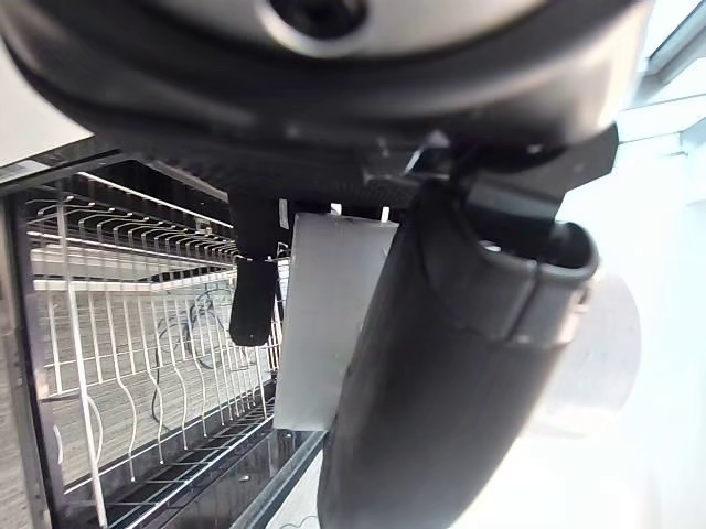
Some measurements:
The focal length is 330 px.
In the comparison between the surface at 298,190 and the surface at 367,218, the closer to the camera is the surface at 298,190.
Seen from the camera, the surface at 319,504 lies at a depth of 9.2 cm.
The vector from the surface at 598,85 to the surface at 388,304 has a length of 4.5 cm.
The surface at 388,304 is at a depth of 6.3 cm.
